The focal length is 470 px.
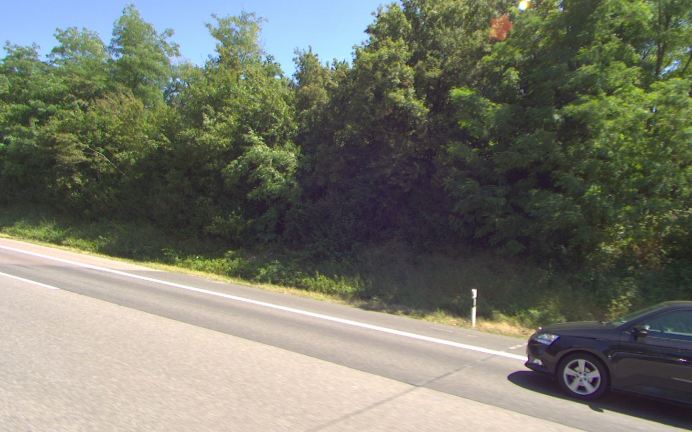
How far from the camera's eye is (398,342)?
889 cm

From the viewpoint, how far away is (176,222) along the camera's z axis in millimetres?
26546

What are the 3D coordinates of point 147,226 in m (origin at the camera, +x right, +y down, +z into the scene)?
(-11.70, 0.62, 28.36)

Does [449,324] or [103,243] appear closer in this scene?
[449,324]

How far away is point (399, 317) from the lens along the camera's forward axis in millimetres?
13184

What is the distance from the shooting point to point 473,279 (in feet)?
54.0

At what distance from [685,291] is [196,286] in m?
15.0

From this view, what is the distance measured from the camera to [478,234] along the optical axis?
57.6ft

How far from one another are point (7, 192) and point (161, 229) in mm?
20182

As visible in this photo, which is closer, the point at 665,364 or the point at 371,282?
the point at 665,364

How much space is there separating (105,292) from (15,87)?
39.1 metres

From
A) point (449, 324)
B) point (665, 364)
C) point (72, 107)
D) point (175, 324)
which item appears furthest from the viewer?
point (72, 107)

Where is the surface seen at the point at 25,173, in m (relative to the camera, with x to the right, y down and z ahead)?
(-24.28, -3.04, 37.15)

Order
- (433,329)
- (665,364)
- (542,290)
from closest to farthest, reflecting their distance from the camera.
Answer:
1. (665,364)
2. (433,329)
3. (542,290)

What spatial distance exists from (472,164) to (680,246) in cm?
737

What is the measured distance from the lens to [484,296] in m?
15.9

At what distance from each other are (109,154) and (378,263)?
2350 centimetres

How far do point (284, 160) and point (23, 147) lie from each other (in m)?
24.5

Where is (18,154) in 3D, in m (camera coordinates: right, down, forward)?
(-24.20, -4.29, 36.35)

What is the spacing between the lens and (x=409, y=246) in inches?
787

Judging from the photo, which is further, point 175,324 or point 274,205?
point 274,205

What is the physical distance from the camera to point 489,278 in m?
16.5

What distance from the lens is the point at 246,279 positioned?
19675 mm
